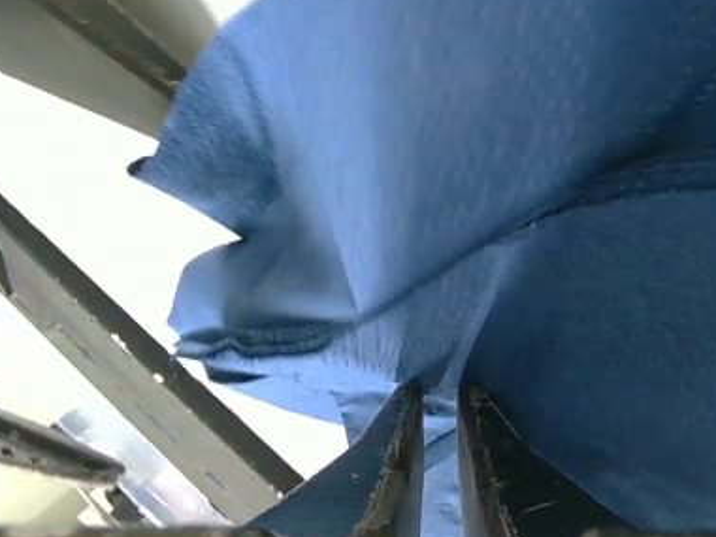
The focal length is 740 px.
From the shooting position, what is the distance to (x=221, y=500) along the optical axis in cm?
40.9

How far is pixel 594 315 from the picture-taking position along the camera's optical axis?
0.332 ft

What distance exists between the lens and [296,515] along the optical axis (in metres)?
0.082

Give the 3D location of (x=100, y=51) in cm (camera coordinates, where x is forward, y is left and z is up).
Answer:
(13.6, 4.4, 3.8)

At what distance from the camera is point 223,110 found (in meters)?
0.133

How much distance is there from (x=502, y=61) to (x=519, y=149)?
1.2 centimetres

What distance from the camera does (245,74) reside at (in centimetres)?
12.4

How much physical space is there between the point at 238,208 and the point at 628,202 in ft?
0.290

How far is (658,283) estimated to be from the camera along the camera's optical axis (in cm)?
8.9

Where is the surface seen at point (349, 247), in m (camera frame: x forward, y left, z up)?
(0.127, 0.001, 0.003)

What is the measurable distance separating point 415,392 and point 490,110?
6.0 centimetres

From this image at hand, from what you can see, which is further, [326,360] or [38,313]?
[38,313]

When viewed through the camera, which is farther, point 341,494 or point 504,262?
point 504,262

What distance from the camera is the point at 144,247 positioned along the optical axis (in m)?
0.262

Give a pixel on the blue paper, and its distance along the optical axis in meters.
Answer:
(686, 138), 0.080 meters

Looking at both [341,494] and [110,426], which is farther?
[110,426]

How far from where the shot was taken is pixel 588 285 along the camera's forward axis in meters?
0.099

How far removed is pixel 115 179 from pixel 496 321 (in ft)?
0.517
